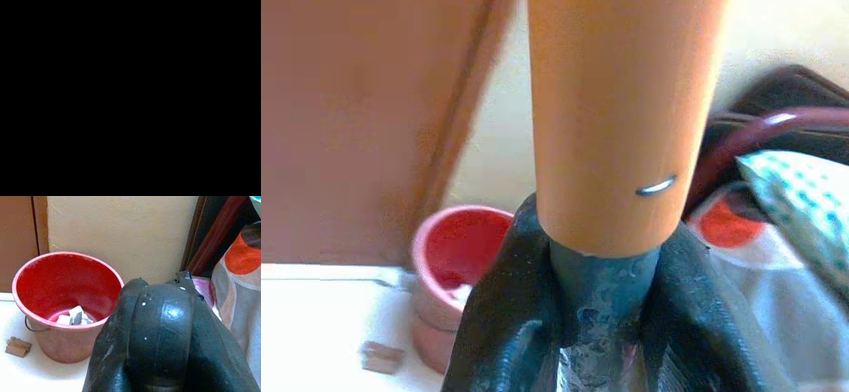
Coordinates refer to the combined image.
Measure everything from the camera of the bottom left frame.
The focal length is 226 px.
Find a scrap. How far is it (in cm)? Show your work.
Pixel: (18, 347)
Opposite edges: (6, 343), (29, 351)
Apparent size = √((29 − 6)² + (351 − 343)²) = 24 px
Actual size ≈ 7.6 cm
Distance = focal length × actual size ÷ apparent size = 226 × 7.6 ÷ 24 = 71.6 cm
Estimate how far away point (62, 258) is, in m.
0.691
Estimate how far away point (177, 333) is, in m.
0.058
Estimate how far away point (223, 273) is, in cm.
58.3
